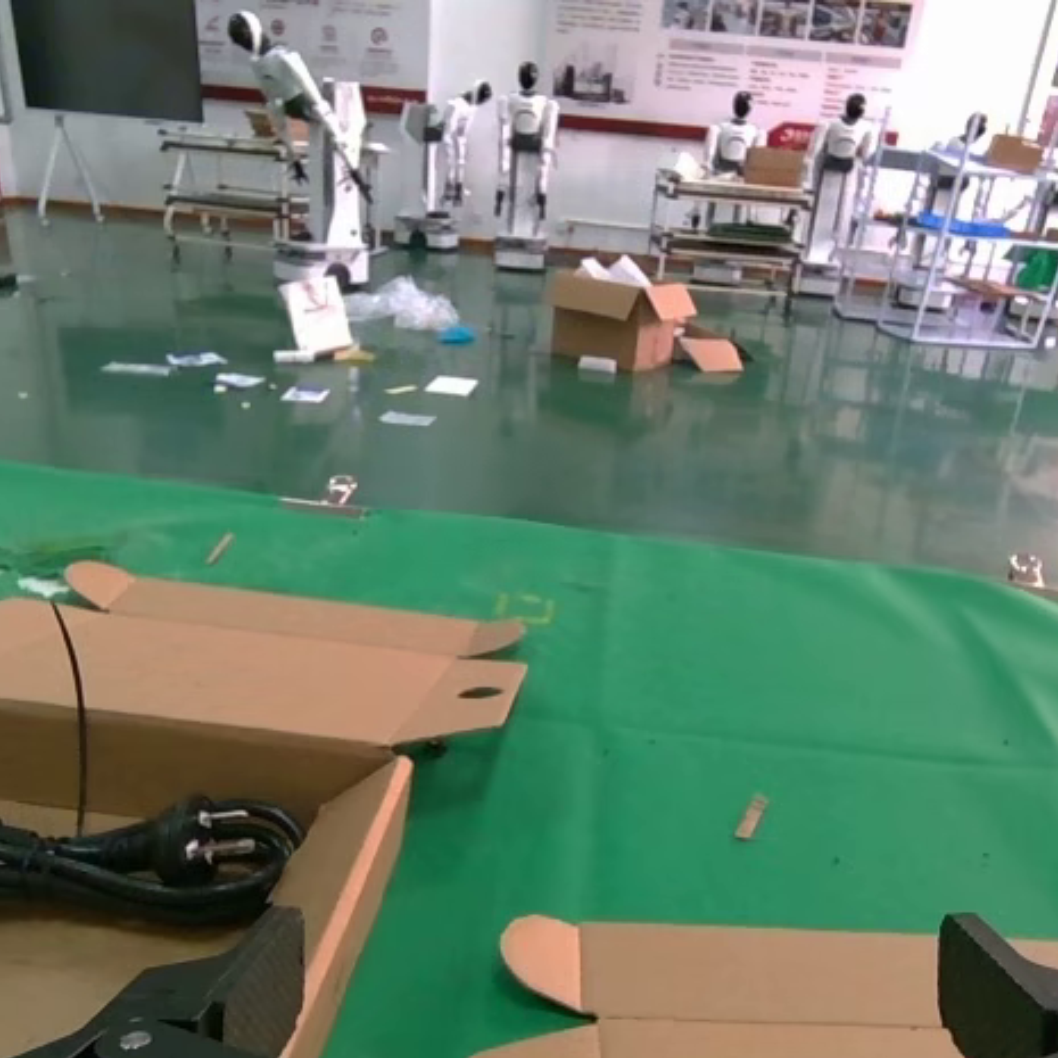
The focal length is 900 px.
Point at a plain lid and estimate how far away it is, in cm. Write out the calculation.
Location: (121, 592)
Opposite edges: (69, 582), (515, 645)
Size in the image = sqrt((515 - 69)^2 + (645 - 582)^2) = 450 px
Actual size ≈ 29.3 cm
Depth = focal length * actual size / size in the image = 900 * 29.3 / 450 = 58.6 cm
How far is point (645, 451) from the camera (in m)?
3.374
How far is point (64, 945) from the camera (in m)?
0.342
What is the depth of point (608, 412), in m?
3.727
